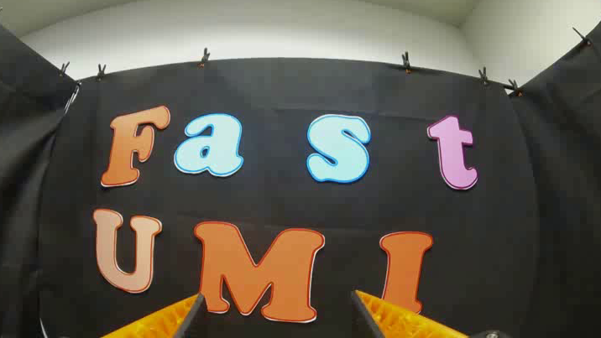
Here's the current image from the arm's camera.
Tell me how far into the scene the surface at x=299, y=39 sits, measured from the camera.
~1871 mm
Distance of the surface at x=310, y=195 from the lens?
~863 mm
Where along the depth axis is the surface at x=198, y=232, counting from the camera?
~814 mm
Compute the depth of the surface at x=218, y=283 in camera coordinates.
~754 mm
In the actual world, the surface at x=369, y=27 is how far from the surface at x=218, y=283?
~2406 mm
